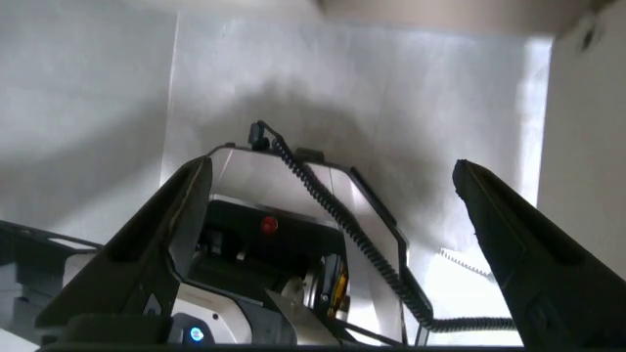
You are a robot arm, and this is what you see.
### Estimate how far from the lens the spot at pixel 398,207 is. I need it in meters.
0.721

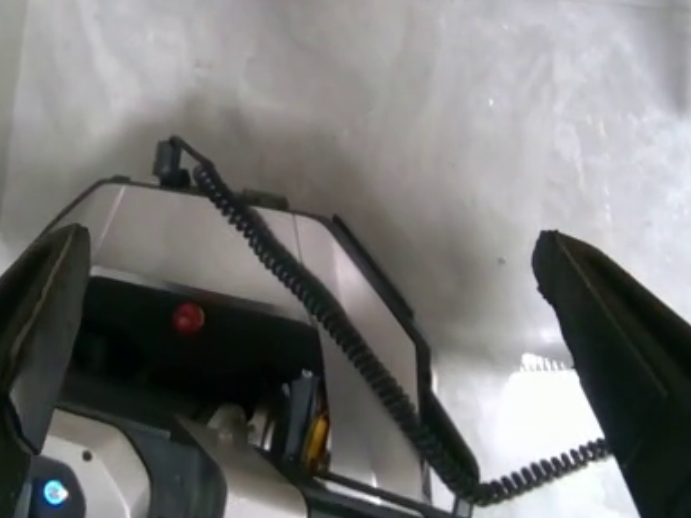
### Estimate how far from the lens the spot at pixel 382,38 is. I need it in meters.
0.755

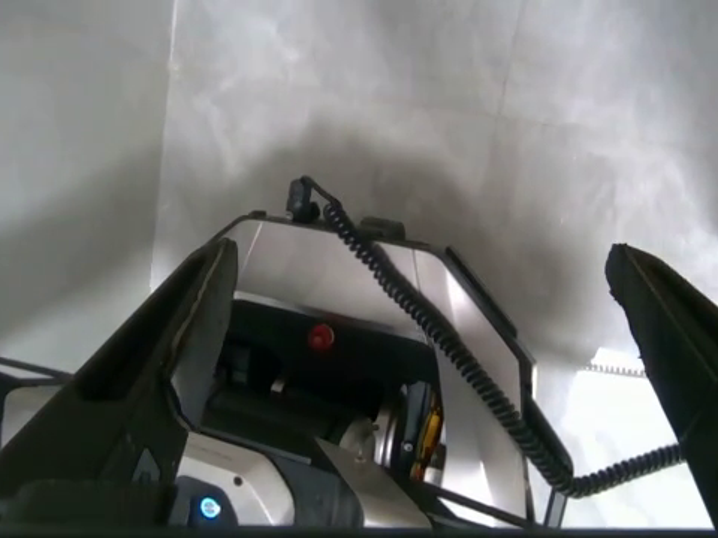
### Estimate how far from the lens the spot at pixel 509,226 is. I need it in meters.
0.704

